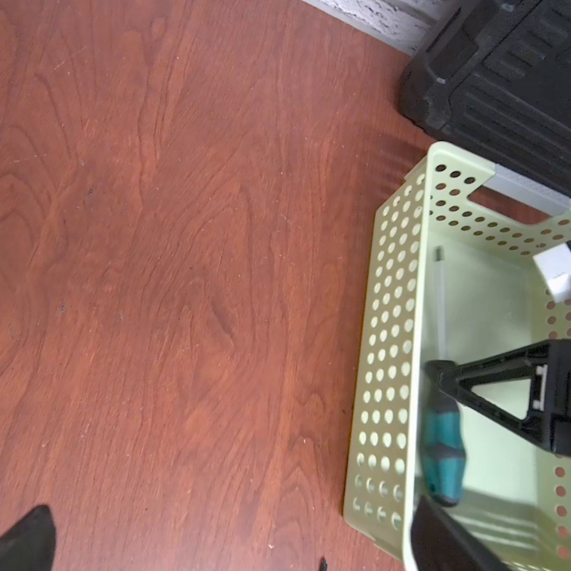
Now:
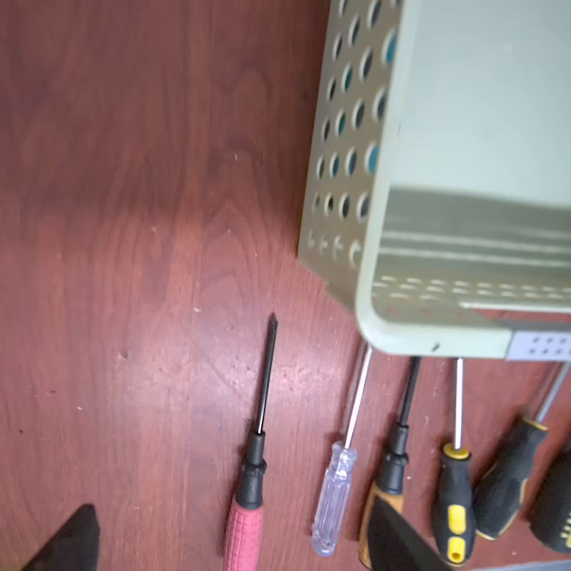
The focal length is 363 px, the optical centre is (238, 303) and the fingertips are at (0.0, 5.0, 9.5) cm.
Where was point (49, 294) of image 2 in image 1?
[176, 519]
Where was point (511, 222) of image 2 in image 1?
[480, 507]
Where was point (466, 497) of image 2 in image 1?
out of view
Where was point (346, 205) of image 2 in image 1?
[384, 487]
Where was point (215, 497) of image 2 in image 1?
out of view
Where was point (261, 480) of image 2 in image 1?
out of view
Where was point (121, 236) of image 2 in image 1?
[230, 482]
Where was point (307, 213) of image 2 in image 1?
[350, 485]
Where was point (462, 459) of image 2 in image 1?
out of view
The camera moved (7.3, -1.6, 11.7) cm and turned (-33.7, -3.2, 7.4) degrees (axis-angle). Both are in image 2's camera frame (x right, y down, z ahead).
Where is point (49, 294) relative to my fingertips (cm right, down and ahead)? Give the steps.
Same point in image 1: (176, 519)
Lens distortion: small
With the camera's turn undone = (176, 519) rotated by (33.7, 3.2, -7.4) degrees = (216, 288)
Shift in x = 216 - 49 = 167 px
Pixels from centre = 216 - 238 = -22 px
Depth = (focal length · move right - pixels from centre · move ahead) / shift = (363 · 7.3 - (-22) · 11.7) / 167 = (2649.9 - (-257.4)) / 167 = 2907.3 / 167 = 17.4 cm
Right of the camera = (x - centre x) · depth / focal length = (49 - 238) · 17.4 / 363 = -9.1 cm
Down from the camera = (y - centre y) · depth / focal length = (294 - 303) · 17.4 / 363 = -0.4 cm
Offset = (right, down, depth) - fingertips = (-9.1, -0.4, 17.4) - (0.0, 5.0, 9.5) = (-9.1, -5.4, 7.9) cm
Between the fingers? no
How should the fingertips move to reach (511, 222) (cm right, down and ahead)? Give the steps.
Same point in image 1: (480, 507)
Lens distortion: small, but non-square pixels can throw off triangulation
Depth ≈ 20.9 cm
Right of the camera ≈ 15.8 cm
Down from the camera ≈ -4.4 cm
Offset = (right, down, depth) - fingertips = (15.8, -4.4, 20.9) - (0.0, 5.0, 9.5) = (15.8, -9.4, 11.4) cm
Between the fingers? no
